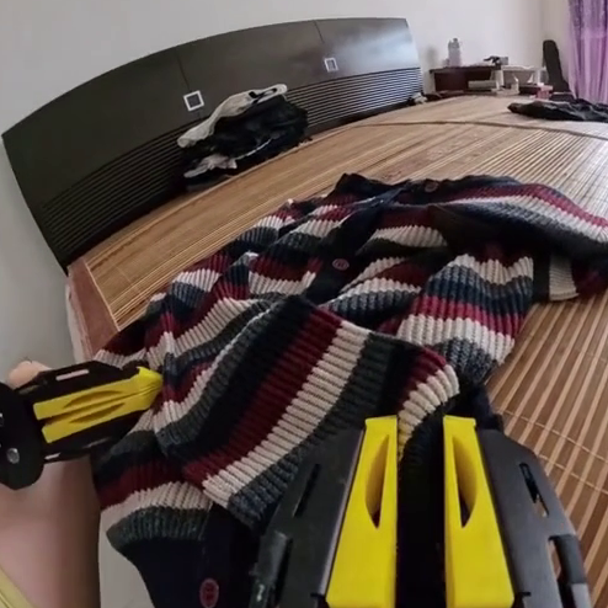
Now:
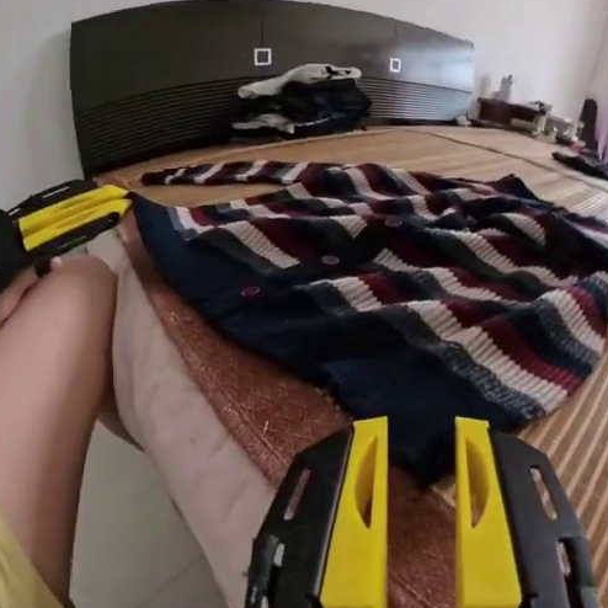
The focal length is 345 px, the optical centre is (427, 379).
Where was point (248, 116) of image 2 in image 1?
[193, 163]
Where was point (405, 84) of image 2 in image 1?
[348, 79]
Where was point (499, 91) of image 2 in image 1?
[448, 58]
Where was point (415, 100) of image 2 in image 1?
[363, 91]
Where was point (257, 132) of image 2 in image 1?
[206, 176]
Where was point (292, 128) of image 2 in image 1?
[234, 163]
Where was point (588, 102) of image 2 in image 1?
[547, 43]
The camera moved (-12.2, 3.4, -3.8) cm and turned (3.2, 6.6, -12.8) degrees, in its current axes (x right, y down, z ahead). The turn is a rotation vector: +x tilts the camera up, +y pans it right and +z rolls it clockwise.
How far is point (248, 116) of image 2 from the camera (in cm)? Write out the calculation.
Match in image 1: (193, 163)
Lens distortion: too large to triangulate
Depth by eye ≈ 95.7 cm
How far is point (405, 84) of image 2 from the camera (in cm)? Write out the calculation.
Match in image 1: (348, 79)
Lens distortion: too large to triangulate
Depth by eye ≈ 160.0 cm
